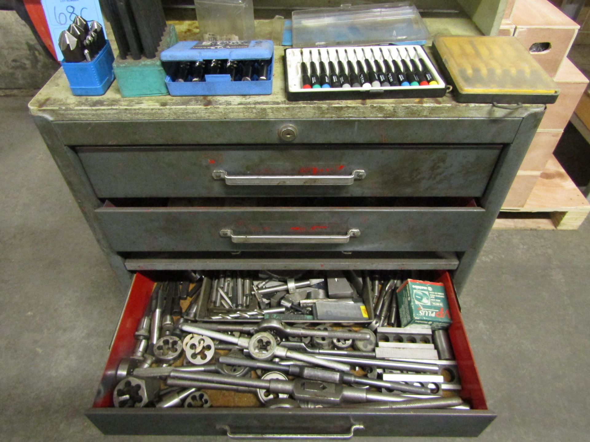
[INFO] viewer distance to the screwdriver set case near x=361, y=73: 32 inches
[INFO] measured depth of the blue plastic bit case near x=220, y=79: 31 inches
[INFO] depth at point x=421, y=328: 43 inches
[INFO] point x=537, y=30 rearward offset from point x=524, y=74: 9 inches
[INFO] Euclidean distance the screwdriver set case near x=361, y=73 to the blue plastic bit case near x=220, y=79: 9 inches
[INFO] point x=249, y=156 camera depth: 33 inches
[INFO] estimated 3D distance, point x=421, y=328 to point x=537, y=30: 25 inches
